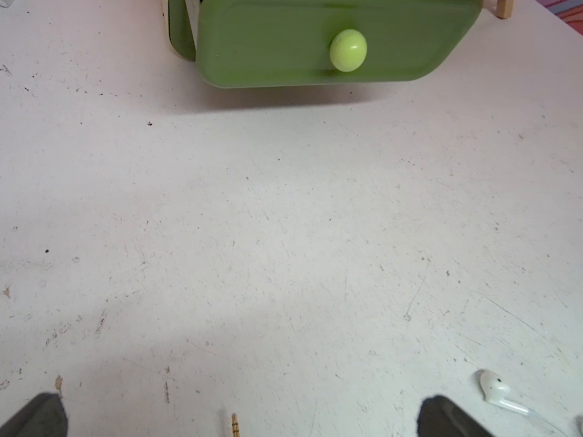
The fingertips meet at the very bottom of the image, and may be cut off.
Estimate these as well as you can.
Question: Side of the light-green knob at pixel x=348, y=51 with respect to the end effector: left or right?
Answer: Right, that's it.

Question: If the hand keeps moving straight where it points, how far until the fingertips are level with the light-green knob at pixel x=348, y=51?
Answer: Approximately 18.6 centimetres.

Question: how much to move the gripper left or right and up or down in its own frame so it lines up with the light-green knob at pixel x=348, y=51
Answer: The gripper should go 6.3 centimetres right and 7.3 centimetres up.

